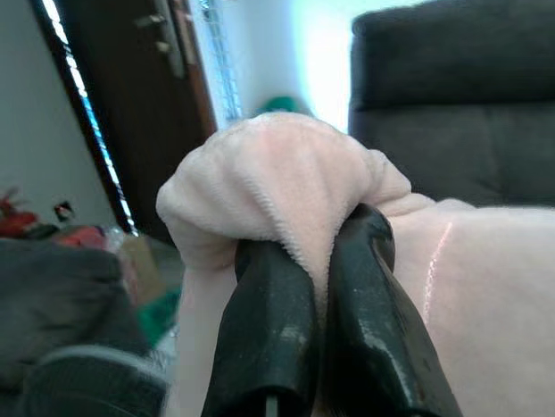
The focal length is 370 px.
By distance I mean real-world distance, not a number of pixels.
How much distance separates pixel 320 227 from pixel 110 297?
747mm

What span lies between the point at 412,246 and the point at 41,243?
921mm

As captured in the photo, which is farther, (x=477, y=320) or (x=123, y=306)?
(x=123, y=306)

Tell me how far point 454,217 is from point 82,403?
569 millimetres

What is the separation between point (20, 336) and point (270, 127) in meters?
0.685

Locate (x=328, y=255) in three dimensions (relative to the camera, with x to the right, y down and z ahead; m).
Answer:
(0.010, 0.009, 0.069)

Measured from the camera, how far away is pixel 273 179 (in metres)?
0.074

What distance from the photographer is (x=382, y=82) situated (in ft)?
2.494

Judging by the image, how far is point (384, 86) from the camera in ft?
2.497

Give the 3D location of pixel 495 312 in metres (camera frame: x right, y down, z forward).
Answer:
(0.055, 0.026, 0.089)

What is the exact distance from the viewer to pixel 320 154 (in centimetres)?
8.2

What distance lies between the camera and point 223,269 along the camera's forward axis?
0.112 meters

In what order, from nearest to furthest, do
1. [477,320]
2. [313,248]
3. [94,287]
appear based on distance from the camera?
[313,248], [477,320], [94,287]

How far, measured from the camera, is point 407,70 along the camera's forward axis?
738 millimetres

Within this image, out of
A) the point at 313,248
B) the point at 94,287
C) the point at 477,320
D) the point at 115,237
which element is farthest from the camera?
the point at 115,237

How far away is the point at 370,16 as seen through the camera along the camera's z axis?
0.764 meters

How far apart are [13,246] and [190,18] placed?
80.1 centimetres

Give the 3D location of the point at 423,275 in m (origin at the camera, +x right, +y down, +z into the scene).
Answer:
(0.040, 0.018, 0.098)

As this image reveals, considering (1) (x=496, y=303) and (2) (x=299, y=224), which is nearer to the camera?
(2) (x=299, y=224)

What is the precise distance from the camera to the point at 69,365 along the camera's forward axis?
0.465 m

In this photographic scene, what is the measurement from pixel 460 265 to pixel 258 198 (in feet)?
0.204

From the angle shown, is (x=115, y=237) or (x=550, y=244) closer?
(x=550, y=244)

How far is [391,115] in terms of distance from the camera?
76.8cm
